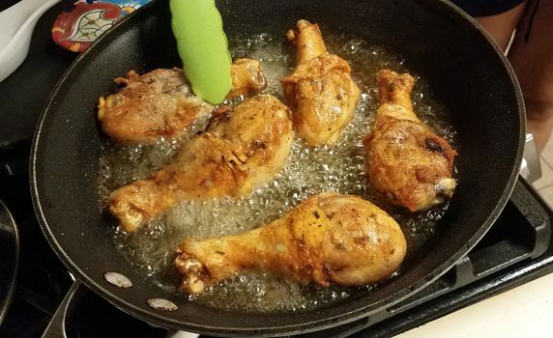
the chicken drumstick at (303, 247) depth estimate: 45.0 centimeters
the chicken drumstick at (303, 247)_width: 4.4 centimeters
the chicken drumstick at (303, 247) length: 13.0 centimeters
